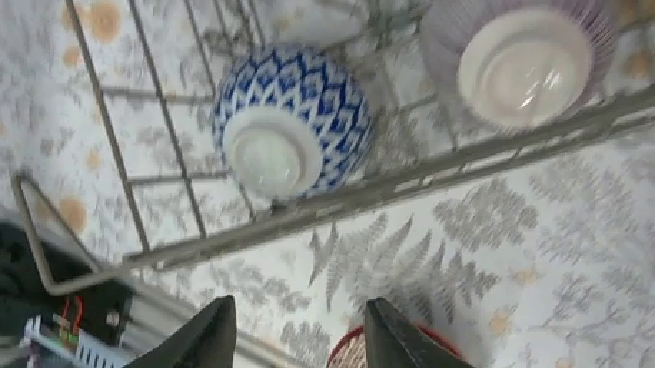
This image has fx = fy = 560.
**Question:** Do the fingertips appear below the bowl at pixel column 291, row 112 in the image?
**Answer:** Yes

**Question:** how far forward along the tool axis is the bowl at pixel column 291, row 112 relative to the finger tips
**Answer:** Roughly 8 inches

